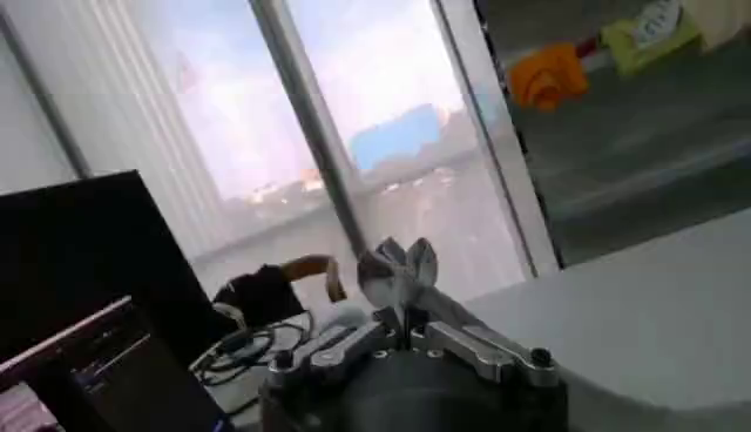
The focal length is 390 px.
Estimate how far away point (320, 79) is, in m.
1.720
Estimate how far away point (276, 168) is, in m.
1.857
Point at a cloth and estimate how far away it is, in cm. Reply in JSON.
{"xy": [546, 76], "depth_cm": 102.6}
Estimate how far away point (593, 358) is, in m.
0.402
